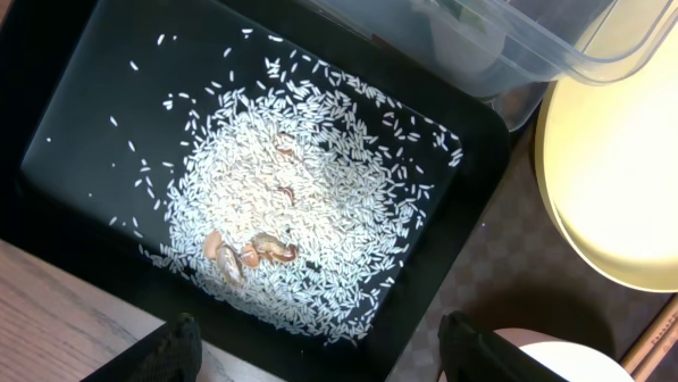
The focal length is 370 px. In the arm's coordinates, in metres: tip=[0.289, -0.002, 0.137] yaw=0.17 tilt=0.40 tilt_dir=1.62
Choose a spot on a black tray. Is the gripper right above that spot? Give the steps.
Black tray: pixel (77, 100)
Going straight down, the gripper lands at: (304, 240)
Gap right in the image ≈ -0.143 m
Gap up in the image ≈ 0.087 m
Image right, in the arm's axes = (cos(yaw), sin(yaw)) = (cos(0.17), sin(0.17)) = (0.986, 0.169)
Image up, in the arm's axes = (-sin(yaw), cos(yaw)) = (-0.169, 0.986)
Move = gap right * image right + gap up * image up = -0.143 * (0.986, 0.169) + 0.087 * (-0.169, 0.986) = (-0.156, 0.062) m
Goal = tip + move = (0.289, -0.002) + (-0.156, 0.062) = (0.133, 0.060) m
Length of the move = sqrt((-0.156)^2 + 0.062^2) = 0.168 m
Lined up (within 0.02 m)? 0.168 >= 0.02, so no
